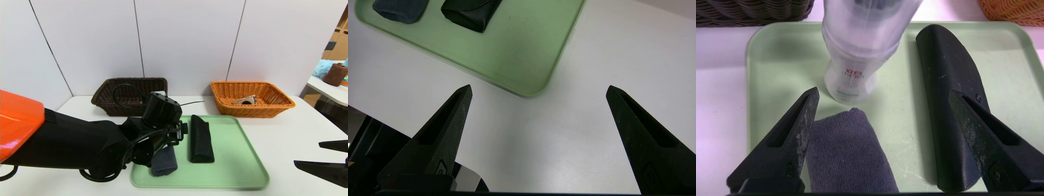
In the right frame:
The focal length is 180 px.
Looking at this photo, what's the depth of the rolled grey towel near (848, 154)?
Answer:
136 mm
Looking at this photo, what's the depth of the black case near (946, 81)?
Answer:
181 mm
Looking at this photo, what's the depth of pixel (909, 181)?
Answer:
182 mm
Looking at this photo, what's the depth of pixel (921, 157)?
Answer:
192 mm
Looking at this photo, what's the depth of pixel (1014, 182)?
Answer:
67 mm
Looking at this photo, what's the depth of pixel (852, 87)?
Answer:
137 mm
